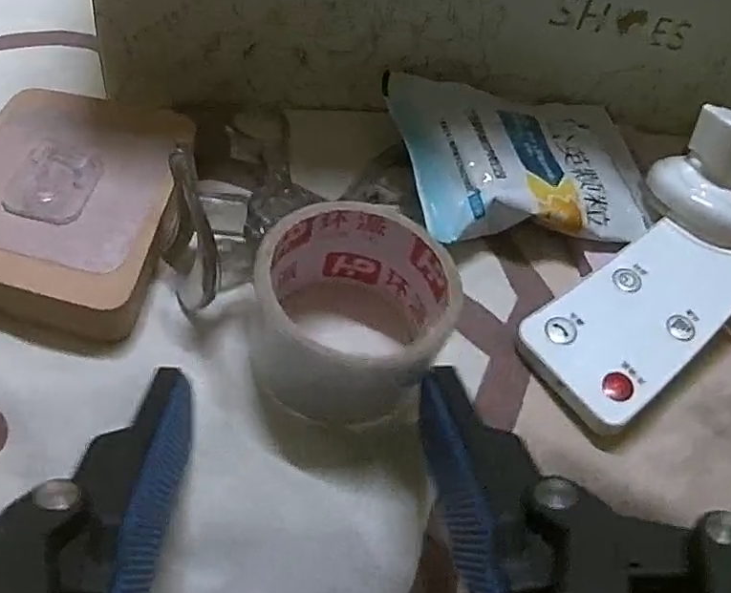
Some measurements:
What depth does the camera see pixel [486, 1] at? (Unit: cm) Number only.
16.9
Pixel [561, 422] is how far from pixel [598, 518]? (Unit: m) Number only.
0.066
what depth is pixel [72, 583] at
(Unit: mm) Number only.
64
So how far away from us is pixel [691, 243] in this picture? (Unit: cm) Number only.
16.6
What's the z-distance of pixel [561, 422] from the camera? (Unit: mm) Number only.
140
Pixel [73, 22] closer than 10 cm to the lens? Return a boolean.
False
